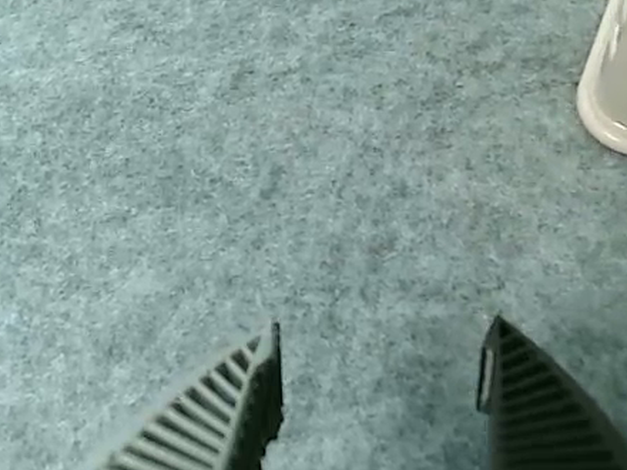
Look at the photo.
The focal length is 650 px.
The distance between the lens and the spot at (406, 264) is 16.0 cm.
In this image, the depth of the grey carpet near (180, 98) is roughly 18.7 cm.
In camera coordinates, the spot at (109, 2) has a depth of 20.3 cm.
The direct distance between the spot at (113, 452) and the grey carpet near (180, 98) works out to 11.8 cm.
